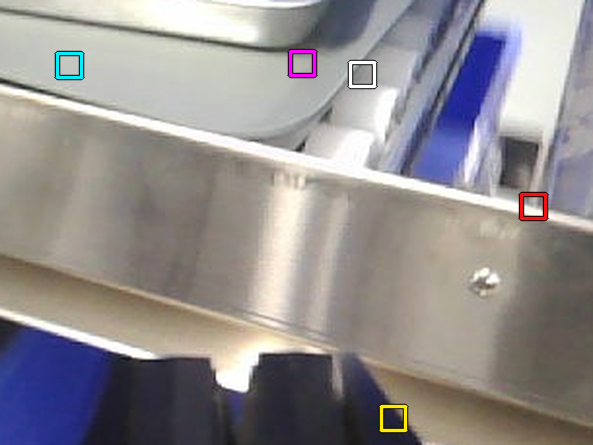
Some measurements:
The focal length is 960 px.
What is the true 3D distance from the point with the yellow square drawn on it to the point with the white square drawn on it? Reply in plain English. About 11.1 inches, straight-line.
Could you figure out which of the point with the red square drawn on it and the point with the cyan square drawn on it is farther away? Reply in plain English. The point with the cyan square drawn on it, I'd say.
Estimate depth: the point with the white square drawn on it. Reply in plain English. 14.6 inches from the camera.
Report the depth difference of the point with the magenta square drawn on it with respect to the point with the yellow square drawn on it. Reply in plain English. 10.4 inches farther.
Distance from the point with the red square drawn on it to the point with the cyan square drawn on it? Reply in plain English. Straight line: 7.2 inches.
